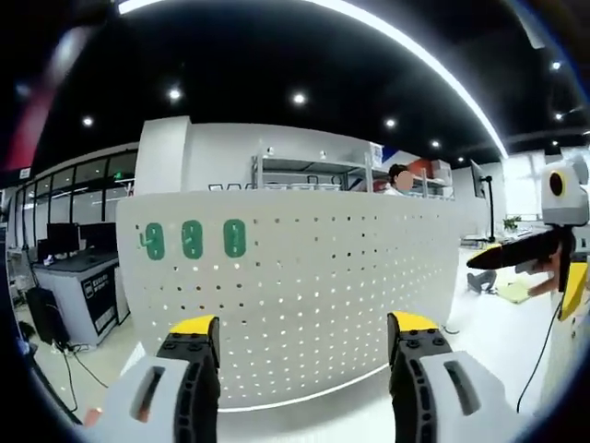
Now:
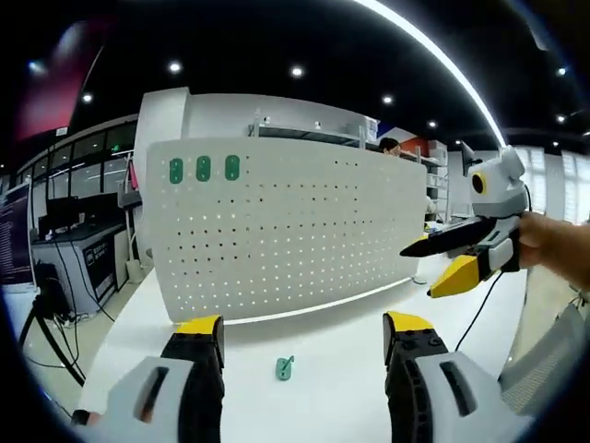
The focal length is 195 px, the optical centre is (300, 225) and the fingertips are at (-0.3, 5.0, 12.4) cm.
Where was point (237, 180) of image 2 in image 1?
[243, 256]
